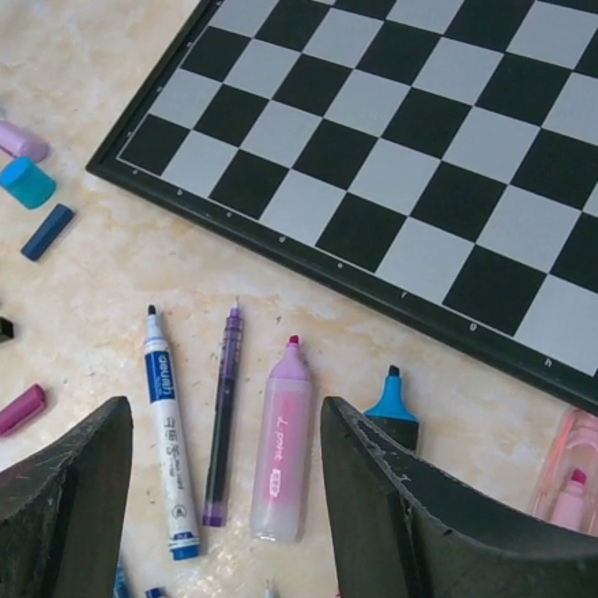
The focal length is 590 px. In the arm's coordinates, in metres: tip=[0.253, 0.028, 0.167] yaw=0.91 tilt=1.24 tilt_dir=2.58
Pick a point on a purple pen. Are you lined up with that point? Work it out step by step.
Purple pen: pixel (232, 333)
Going straight down, the gripper lands at: (314, 479)
Offset right in the image ≈ -0.041 m
Offset up in the image ≈ 0.079 m
Image right, in the arm's axes = (cos(yaw), sin(yaw)) = (cos(0.91), sin(0.91)) = (0.614, 0.790)
Image up, in the arm's axes = (-sin(yaw), cos(yaw)) = (-0.790, 0.614)
Move = offset right · image right + offset up · image up = -0.041 · (0.614, 0.790) + 0.079 · (-0.790, 0.614) = (-0.088, 0.016) m
New position = tip + move = (0.253, 0.028) + (-0.088, 0.016) = (0.165, 0.044) m
Distance to move = √((-0.088)² + 0.016²) = 0.089 m
Lined up (within 0.02 m)? 0.089 ≥ 0.02, so no
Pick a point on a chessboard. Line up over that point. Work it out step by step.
Chessboard: pixel (473, 155)
Going straight down, the gripper lands at: (314, 479)
Offset right in the image ≈ 0.092 m
Offset up in the image ≈ 0.157 m
Image right, in the arm's axes = (cos(yaw), sin(yaw)) = (cos(0.91), sin(0.91)) = (0.614, 0.790)
Image up, in the arm's axes = (-sin(yaw), cos(yaw)) = (-0.790, 0.614)
Move = offset right · image right + offset up · image up = 0.092 · (0.614, 0.790) + 0.157 · (-0.790, 0.614) = (-0.068, 0.169) m
New position = tip + move = (0.253, 0.028) + (-0.068, 0.169) = (0.185, 0.197) m
Distance to move = √((-0.068)² + 0.169²) = 0.182 m
Already lined up (within 0.02 m)? 0.182 ≥ 0.02, so no
